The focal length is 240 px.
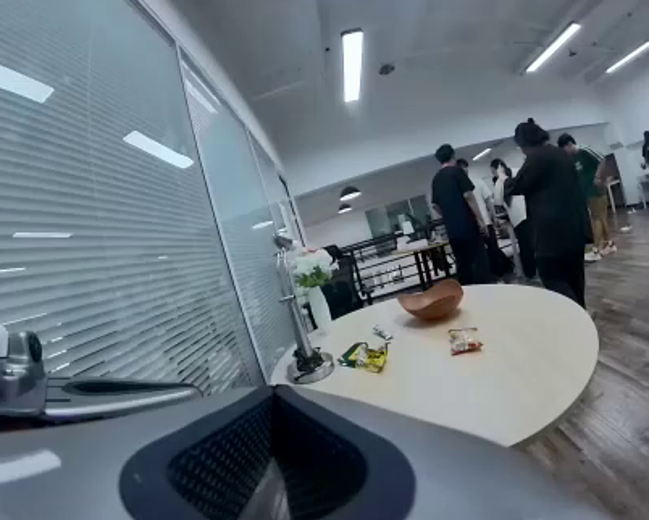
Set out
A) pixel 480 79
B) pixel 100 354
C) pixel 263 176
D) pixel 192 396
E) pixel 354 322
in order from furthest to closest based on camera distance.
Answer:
pixel 480 79
pixel 263 176
pixel 354 322
pixel 100 354
pixel 192 396

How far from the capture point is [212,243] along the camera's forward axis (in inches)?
35.40

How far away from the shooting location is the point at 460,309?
856 millimetres

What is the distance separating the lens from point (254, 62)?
2442 mm

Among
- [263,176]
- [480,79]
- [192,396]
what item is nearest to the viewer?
[192,396]

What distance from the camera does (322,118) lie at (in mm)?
3885

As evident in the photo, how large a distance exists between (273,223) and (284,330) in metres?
0.969

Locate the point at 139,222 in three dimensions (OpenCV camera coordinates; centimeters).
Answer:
(-48.5, -10.6, 53.1)

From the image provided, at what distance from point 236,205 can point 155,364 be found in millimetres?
971

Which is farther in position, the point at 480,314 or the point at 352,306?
the point at 352,306

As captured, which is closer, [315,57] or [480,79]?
[315,57]

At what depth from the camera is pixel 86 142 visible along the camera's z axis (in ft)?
1.241

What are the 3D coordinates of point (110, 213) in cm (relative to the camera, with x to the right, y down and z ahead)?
(-49.4, -11.5, 43.6)

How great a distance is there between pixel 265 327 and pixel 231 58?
9.764 ft

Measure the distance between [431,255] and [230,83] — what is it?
3383mm

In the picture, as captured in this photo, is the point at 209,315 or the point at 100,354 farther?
the point at 209,315

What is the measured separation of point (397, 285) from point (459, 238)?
186.2 cm

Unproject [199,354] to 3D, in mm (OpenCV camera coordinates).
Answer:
(-367, 285, 635)

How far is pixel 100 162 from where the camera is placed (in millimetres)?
422

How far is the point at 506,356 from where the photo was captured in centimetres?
49.1

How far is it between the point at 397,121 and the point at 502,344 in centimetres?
422.3

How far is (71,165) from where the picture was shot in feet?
1.108

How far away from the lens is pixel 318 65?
2880 mm
